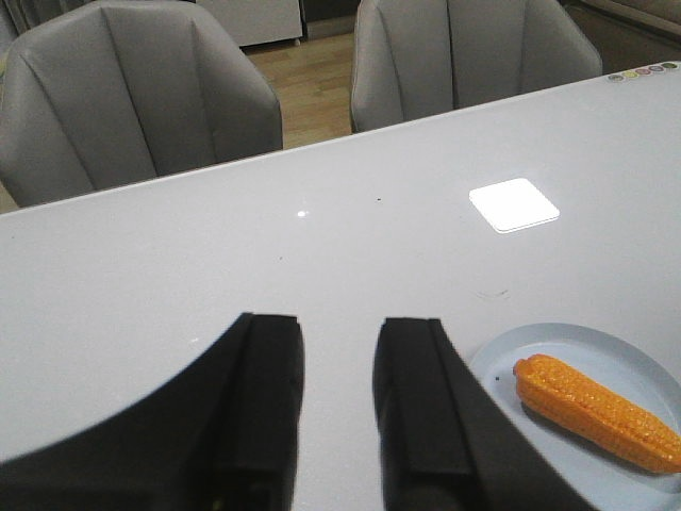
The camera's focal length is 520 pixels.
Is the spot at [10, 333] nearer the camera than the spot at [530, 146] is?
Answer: Yes.
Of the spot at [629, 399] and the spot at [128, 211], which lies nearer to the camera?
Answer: The nearer one is the spot at [629, 399].
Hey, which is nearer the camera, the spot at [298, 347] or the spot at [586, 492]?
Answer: It looks like the spot at [298, 347] is nearer.
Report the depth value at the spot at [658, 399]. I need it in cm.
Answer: Depth: 45.4cm.
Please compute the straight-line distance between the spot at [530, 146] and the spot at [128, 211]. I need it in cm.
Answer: About 59.5cm.
